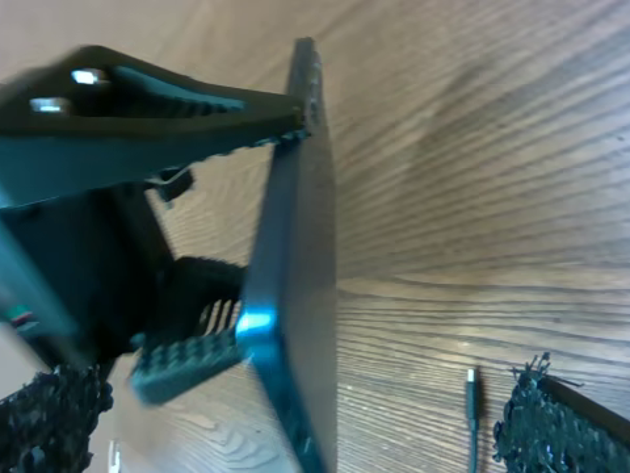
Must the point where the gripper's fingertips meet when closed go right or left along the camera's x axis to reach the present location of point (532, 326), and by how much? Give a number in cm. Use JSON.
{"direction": "right", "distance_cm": 11.6}

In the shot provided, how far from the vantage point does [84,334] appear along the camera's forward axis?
14.2cm

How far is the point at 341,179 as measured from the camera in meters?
0.339

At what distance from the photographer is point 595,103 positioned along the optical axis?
0.670 feet

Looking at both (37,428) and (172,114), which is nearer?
(37,428)

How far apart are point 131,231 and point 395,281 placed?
7.26 inches

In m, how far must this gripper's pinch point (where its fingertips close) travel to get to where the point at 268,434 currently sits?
0.366

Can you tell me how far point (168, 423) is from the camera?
63.2 cm

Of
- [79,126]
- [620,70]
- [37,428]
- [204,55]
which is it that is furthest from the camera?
[204,55]

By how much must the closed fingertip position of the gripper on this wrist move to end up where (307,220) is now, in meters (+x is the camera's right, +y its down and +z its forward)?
(0.000, -0.039, 0.019)

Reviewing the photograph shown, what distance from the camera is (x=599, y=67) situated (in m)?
0.203

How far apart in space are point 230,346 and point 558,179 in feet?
0.588

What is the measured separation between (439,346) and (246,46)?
37.0 cm

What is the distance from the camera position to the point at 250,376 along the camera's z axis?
0.448 meters

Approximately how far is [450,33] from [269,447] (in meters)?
0.390

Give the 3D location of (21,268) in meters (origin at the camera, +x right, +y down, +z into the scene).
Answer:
(-0.082, 0.009, 0.116)

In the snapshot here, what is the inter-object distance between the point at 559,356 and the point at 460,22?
19.9 cm

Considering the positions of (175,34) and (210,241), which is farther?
(175,34)

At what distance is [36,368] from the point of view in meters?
0.784

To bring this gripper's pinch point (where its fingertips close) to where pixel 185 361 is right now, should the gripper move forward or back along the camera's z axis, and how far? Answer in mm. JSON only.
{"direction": "forward", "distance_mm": 61}

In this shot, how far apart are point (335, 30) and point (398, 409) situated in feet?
0.968

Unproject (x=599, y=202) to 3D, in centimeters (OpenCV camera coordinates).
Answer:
(13.4, -1.6, 20.2)

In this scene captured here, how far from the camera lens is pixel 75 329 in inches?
5.38

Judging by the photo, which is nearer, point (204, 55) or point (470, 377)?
point (470, 377)

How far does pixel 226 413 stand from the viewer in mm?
489

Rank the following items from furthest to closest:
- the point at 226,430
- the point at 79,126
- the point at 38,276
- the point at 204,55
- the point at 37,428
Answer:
the point at 204,55 > the point at 226,430 > the point at 38,276 > the point at 79,126 > the point at 37,428

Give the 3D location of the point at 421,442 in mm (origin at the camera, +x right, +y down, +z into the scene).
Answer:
(70, 134, 278)
